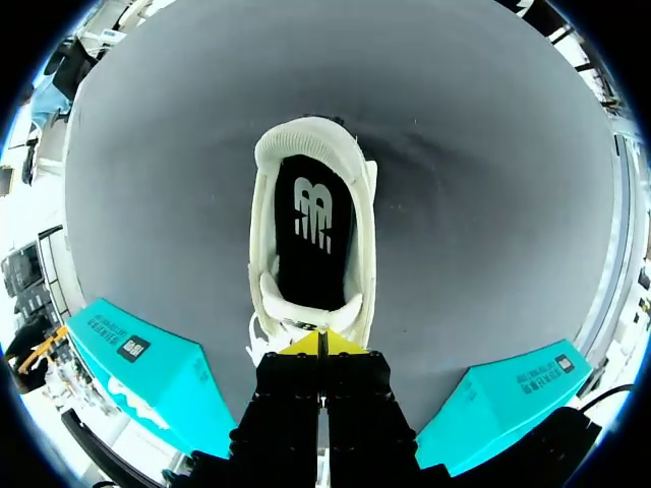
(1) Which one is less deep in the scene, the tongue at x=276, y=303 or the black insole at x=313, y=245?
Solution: That would be the tongue.
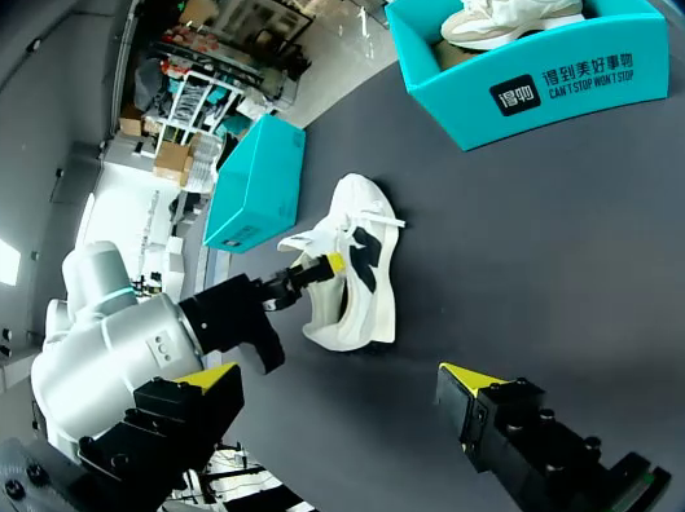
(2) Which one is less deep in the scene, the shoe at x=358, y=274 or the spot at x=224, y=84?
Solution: That would be the shoe at x=358, y=274.
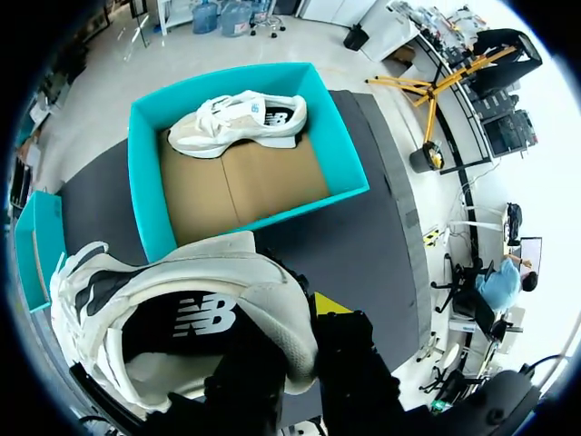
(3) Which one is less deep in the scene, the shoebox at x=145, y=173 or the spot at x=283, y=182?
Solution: That would be the shoebox at x=145, y=173.
